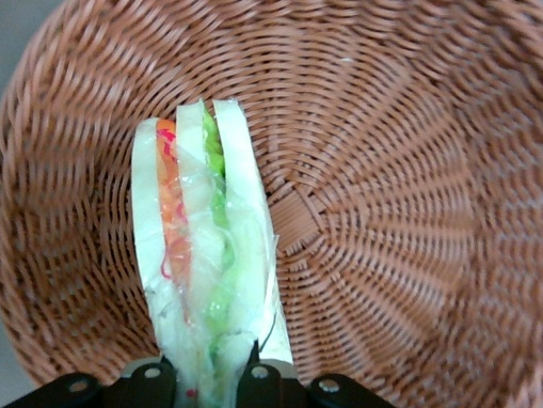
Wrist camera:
Input: How far from the camera would you say the spot at (x=202, y=325) is? Answer in centimetres. Reply in plain English.
Output: Somewhere near 12.6 centimetres.
Input: Pick the nearer of the spot at (x=5, y=343) and the spot at (x=272, y=358). Reply in plain English.
Output: the spot at (x=272, y=358)
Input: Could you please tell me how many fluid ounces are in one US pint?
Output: There are 16 US fluid ounces in one US pint.
Input: Which sits closer to the camera, the reddish-brown wicker basket near (x=406, y=170) or the sandwich near (x=204, y=237), in this frame? Reply in plain English.
Output: I'd say the sandwich.
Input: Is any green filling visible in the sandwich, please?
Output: Yes, there is green filling visible between the slices.
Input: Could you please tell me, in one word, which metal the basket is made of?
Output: Wicker
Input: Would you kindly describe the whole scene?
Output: A sandwich with white bread and red and green fillings is seen from above against the inside of a round, brown woven basket. The dark jaws of a gripper are at the bottom edge, next to the lower end of the sandwich. Nothing else is plainly visible in the basket.
